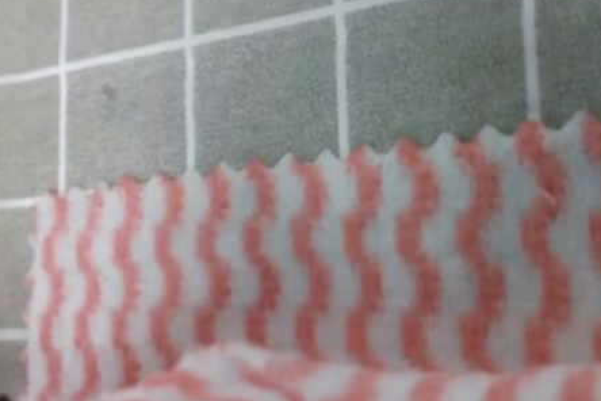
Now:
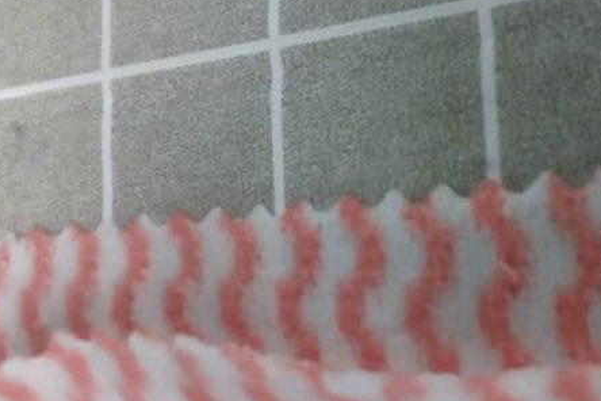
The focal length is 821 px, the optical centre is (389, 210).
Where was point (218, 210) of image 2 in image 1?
[289, 156]
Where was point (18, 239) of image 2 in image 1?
[110, 187]
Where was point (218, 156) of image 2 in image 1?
[289, 109]
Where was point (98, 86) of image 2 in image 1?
[181, 51]
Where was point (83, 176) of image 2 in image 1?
[168, 131]
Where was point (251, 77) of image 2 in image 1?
[318, 39]
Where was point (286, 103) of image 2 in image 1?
[349, 61]
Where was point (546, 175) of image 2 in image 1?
[580, 113]
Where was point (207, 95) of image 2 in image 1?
[279, 56]
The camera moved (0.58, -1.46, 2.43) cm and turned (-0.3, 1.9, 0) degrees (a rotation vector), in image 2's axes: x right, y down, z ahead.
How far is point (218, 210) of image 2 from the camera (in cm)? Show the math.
In image 1: (289, 156)
Lens distortion: small
Corrected for the turn = (289, 156) rotated by (0.3, -1.9, 0) degrees = (261, 151)
Disparity in y = 151 - 210 = -59 px
Pixels from centre = 151 - 210 = -59 px
Depth = (focal length × move down - pixels from centre × move ahead) / disparity = (821 × (-1.46) - (-59) × 2.43) / (-59) = (-1198.66 - (-143.37)) / (-59) = -1055.29 / (-59) = 17.9 cm
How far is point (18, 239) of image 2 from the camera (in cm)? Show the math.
In image 1: (110, 187)
Lens distortion: small
Corrected for the turn = (110, 187) rotated by (0.3, -1.9, 0) degrees = (79, 182)
Disparity in x = 79 - 18 = 61 px
Pixels from centre = 79 - 389 = -310 px
Depth = (focal length × move right - pixels from centre × move ahead) / disparity = (821 × 0.58 - (-310) × 2.43) / 61 = (476.18 - (-753.3)) / 61 = 1229.48 / 61 = 20.2 cm
